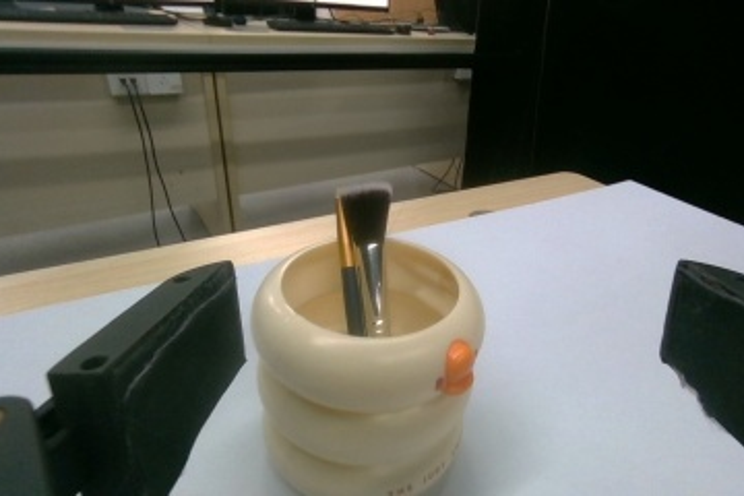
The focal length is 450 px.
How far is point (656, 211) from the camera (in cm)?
55.1
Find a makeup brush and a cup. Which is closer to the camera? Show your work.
Makeup brush: at (364, 197), depth ≈ 21.6 cm
Cup: at (364, 397), depth ≈ 16.5 cm
Comparison: 16.5 < 21.6
Closer to the camera: cup
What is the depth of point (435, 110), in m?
1.811
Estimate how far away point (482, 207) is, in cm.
56.6
